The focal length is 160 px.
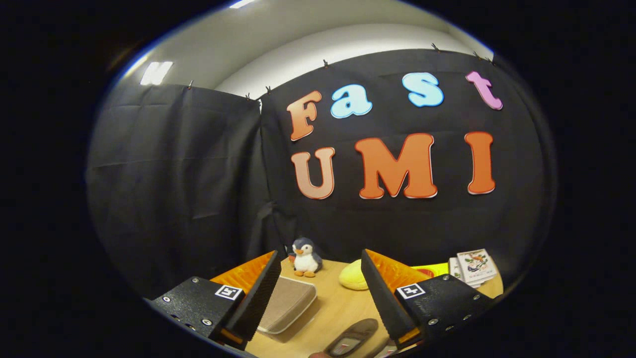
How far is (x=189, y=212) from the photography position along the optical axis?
69.6 cm

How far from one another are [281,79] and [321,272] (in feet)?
5.708

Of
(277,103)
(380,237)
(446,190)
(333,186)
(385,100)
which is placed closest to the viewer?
(446,190)

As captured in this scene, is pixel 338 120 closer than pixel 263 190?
Yes

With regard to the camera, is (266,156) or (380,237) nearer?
(380,237)

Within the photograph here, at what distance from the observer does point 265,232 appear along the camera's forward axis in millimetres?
1065

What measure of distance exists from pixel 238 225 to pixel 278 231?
30.2cm

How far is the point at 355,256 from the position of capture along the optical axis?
83.9 cm

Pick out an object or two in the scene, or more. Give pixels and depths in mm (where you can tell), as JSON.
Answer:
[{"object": "small plush penguin", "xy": [305, 257], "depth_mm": 671}, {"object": "storage box", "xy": [287, 304], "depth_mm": 306}, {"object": "wooden table", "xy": [333, 308]}, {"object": "dark shoe", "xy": [353, 337]}]

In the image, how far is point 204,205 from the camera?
0.799 meters

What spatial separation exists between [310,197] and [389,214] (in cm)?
48.1

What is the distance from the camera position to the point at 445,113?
49.0 cm

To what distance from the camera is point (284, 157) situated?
1.089 meters

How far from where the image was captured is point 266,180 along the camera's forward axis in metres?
1.174

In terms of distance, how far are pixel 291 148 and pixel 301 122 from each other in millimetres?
208

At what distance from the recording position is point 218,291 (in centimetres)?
6.1

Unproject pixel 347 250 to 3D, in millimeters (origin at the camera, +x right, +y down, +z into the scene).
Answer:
(140, 427, 868)

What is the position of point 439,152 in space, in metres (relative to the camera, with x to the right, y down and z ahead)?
(0.488, -0.159, 0.548)
